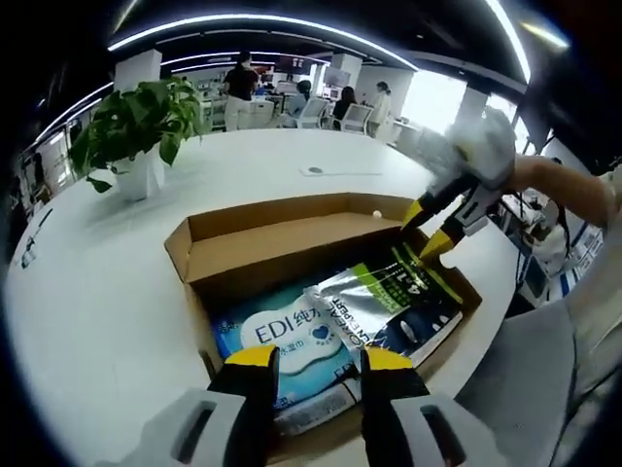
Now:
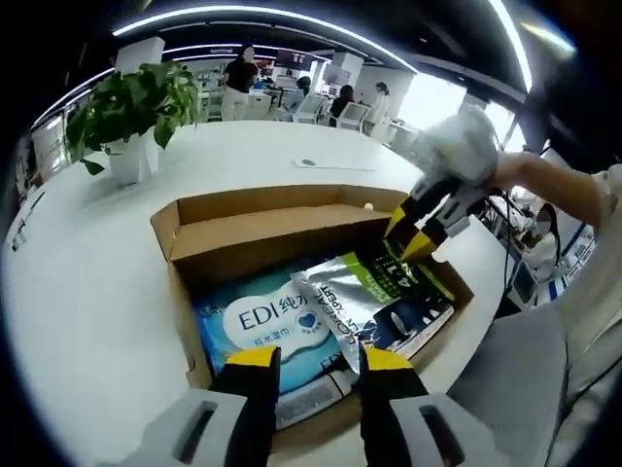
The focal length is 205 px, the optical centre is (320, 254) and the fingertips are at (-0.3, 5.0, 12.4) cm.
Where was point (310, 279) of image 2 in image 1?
[322, 293]
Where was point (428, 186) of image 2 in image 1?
[444, 183]
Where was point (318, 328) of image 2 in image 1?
[331, 339]
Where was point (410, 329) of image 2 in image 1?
[420, 336]
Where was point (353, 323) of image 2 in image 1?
[364, 334]
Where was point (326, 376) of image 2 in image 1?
[339, 384]
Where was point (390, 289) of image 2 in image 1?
[399, 298]
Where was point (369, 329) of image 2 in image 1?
[380, 339]
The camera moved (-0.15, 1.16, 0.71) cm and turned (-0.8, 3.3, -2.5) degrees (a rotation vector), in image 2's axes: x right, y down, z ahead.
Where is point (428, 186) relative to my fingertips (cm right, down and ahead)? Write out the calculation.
Same point in image 1: (444, 183)
Lens distortion: too large to triangulate
Depth: about 22.7 cm
Right of the camera: about 13.8 cm
Down from the camera: about -8.7 cm
Offset = (right, down, depth) - fingertips = (13.8, -8.7, 22.7) - (-0.3, 5.0, 12.4) = (14.1, -13.7, 10.3) cm
Between the fingers? no
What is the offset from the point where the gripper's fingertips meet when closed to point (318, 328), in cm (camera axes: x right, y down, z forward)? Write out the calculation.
Same point in image 1: (331, 339)
Lens distortion: small
With the camera's turn undone = (331, 339) rotated by (0.8, -3.3, 2.5) degrees = (316, 336)
Shift in y = 336 - 328 = 8 px, too small to triangulate
Depth: about 18.2 cm
Right of the camera: about -0.2 cm
Down from the camera: about 6.9 cm
Offset = (right, down, depth) - fingertips = (-0.2, 6.9, 18.2) - (-0.3, 5.0, 12.4) = (0.1, 1.9, 5.8) cm
Between the fingers? no
